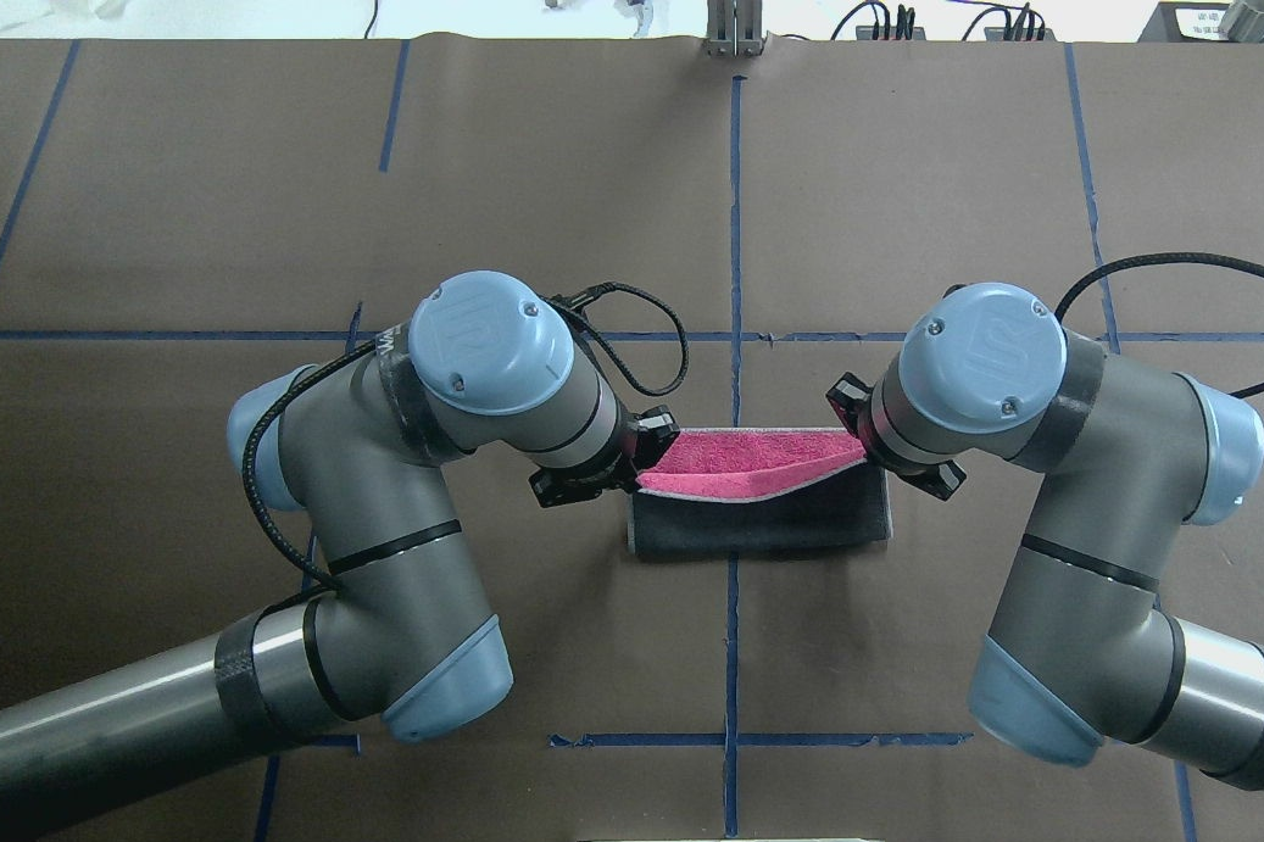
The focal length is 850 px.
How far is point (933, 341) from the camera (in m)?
0.429
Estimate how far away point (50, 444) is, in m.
0.849
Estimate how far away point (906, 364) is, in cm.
46.7
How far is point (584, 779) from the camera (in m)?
0.742
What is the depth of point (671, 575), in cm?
80.5
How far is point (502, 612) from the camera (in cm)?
79.5
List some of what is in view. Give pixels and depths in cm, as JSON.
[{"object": "aluminium frame post", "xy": [734, 27], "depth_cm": 99.2}]
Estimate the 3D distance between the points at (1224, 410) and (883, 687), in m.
0.424
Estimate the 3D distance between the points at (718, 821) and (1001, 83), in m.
0.871
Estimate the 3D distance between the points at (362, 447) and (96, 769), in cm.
21.3
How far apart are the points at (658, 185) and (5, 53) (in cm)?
81.6
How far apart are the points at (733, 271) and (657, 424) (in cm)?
30.9
